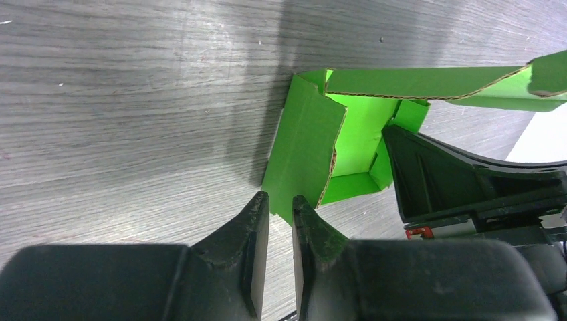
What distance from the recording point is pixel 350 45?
17.9cm

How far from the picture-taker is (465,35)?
256 millimetres

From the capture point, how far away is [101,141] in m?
0.12

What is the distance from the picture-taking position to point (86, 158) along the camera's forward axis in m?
0.12

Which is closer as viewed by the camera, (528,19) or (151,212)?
(151,212)

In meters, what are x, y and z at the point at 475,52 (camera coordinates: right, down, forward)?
(0.190, -0.109, 0.284)

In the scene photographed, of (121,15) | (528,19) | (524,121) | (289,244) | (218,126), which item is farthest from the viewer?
(524,121)

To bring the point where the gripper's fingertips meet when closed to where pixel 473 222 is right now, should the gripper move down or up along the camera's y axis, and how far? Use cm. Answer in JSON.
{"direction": "down", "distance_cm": 2.0}

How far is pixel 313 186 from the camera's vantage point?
153mm

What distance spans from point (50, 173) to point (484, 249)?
0.14 metres

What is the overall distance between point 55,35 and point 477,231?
0.23 metres

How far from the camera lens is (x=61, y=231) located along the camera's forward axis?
0.13 metres

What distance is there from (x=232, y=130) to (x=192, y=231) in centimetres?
7.0

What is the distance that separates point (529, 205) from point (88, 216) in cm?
23.2

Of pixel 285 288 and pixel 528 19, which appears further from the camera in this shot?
pixel 528 19

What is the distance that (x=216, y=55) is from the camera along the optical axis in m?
0.13

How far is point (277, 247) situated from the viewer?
0.813 ft

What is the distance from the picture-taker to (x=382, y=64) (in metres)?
0.21

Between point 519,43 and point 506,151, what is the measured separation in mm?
346

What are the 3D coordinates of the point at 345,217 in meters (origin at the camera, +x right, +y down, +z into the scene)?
(0.063, 0.057, 0.297)

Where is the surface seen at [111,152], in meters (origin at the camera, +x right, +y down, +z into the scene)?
(-0.075, -0.004, 0.126)

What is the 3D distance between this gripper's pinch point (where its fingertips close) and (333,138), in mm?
40

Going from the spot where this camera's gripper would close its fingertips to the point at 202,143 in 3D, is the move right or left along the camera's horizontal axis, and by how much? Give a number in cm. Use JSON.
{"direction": "left", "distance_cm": 4.0}

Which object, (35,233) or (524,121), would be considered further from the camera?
(524,121)

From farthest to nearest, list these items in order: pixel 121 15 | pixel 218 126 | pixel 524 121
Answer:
pixel 524 121
pixel 218 126
pixel 121 15

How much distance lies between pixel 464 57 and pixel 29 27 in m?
0.32

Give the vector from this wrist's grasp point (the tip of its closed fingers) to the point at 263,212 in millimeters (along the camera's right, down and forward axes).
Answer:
(-5, 2, -38)
